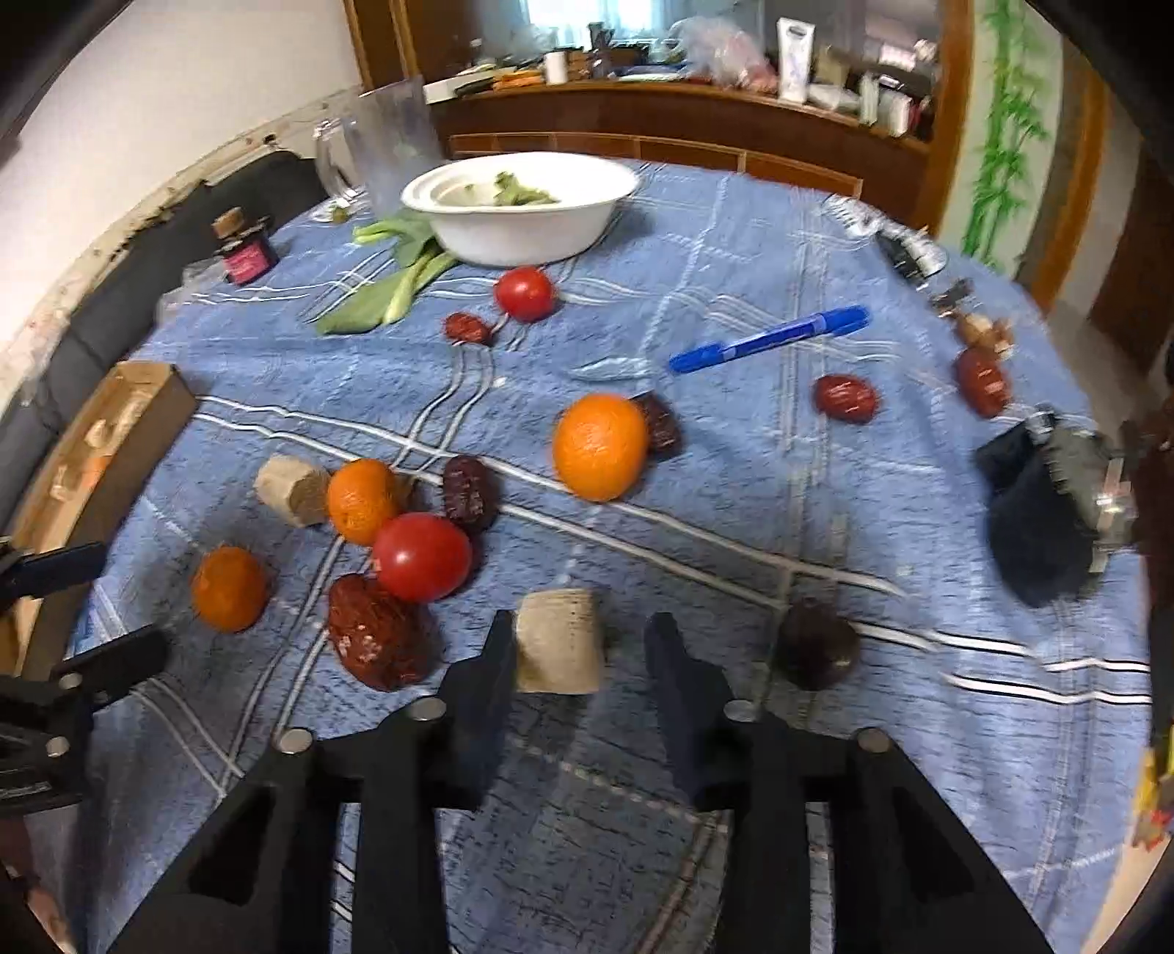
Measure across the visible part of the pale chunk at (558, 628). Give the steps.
Physical size: about 2.8 cm
Endpoints: (557, 589), (560, 694)
Apparent size = sqrt((560 - 557)^2 + (694 - 589)^2) = 105 px
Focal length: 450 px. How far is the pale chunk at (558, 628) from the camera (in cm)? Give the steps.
Distance = focal length * physical size / apparent size = 450 * 2.8 / 105 = 12.0 cm
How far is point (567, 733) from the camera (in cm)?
11.8
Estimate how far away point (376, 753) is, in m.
0.062
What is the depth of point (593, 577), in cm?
14.4
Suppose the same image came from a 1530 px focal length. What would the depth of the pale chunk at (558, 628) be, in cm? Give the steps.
Distance = focal length * physical size / apparent size = 1530 * 2.8 / 105 = 40.8 cm
